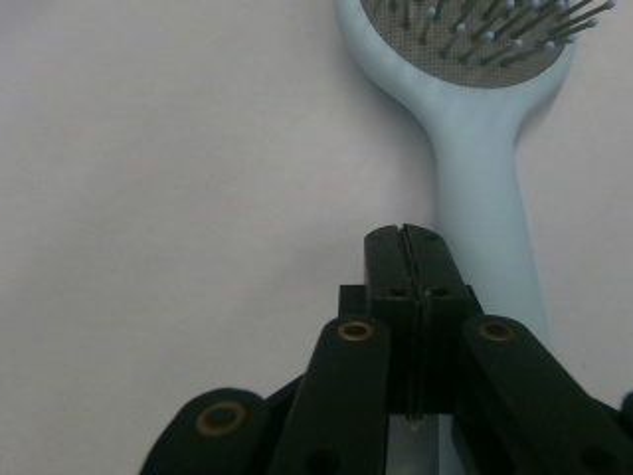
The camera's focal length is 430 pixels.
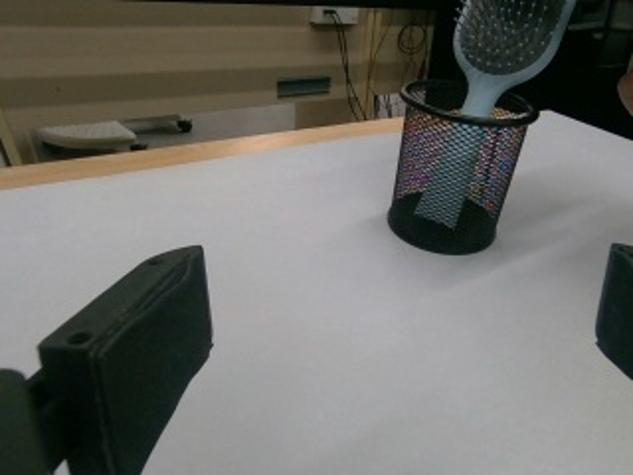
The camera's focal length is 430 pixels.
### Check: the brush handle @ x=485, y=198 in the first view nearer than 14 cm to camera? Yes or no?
yes

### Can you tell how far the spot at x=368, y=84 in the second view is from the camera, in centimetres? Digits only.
165.2

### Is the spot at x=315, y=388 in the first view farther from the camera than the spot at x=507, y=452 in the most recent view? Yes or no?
no

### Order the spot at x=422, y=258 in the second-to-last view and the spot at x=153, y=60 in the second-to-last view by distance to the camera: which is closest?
spot at x=422, y=258 in the second-to-last view

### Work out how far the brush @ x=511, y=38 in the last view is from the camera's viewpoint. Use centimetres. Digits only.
26.8

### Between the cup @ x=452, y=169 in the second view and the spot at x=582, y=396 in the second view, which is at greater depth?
cup @ x=452, y=169 in the second view

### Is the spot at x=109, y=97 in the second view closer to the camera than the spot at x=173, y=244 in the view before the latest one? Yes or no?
no

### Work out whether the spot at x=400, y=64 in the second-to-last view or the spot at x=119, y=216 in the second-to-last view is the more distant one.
spot at x=119, y=216 in the second-to-last view

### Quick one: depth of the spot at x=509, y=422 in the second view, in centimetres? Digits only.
18.3

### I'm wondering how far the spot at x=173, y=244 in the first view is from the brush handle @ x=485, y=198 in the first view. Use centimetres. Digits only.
8.3

